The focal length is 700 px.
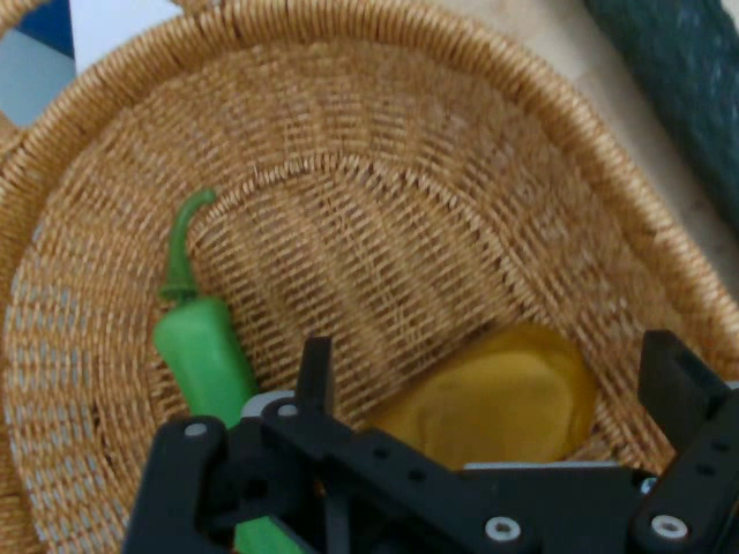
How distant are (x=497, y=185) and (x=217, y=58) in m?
0.115

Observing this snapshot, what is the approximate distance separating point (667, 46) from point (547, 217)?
70 mm

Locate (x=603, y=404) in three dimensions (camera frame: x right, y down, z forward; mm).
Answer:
(88, 49, 265)

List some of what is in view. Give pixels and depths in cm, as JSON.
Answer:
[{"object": "green chili", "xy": [203, 347], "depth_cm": 27.2}, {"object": "basket", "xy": [346, 208], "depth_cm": 29.3}, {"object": "dark cucumber", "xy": [681, 81], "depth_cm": 24.1}]

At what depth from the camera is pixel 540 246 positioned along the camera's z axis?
268 mm

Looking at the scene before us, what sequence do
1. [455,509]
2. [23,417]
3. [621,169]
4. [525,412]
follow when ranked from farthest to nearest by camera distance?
1. [23,417]
2. [525,412]
3. [621,169]
4. [455,509]

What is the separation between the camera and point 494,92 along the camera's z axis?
234 mm

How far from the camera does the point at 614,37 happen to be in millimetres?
256

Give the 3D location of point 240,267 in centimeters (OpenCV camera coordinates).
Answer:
(-5.6, -0.4, 30.2)

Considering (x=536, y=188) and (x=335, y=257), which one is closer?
(x=536, y=188)

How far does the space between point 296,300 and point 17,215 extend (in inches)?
4.34

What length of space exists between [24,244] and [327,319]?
121mm

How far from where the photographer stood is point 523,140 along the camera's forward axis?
0.810 ft

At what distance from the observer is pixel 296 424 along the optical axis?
132mm

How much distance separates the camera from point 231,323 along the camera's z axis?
0.287 m

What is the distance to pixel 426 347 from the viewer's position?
0.283m

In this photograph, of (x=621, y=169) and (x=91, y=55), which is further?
(x=91, y=55)

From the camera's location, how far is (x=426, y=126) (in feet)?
0.910
